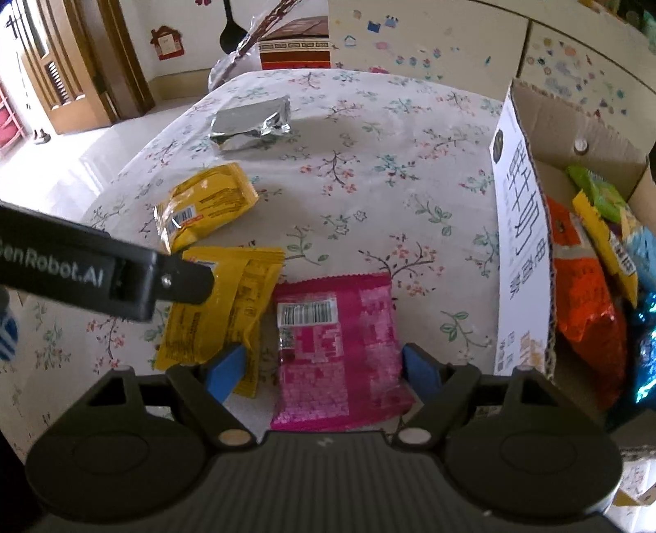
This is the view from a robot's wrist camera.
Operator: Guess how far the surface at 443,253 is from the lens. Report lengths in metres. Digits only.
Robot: 0.193
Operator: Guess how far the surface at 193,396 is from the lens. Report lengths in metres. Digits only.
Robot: 0.070
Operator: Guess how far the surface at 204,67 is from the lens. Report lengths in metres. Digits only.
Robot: 0.898
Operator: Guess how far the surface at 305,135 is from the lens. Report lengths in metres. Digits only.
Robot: 0.276
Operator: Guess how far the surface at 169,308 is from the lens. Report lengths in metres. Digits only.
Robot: 0.183
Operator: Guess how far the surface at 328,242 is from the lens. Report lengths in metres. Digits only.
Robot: 0.202
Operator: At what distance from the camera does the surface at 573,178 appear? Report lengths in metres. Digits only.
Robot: 0.213
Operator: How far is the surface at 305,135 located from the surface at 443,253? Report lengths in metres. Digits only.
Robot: 0.177
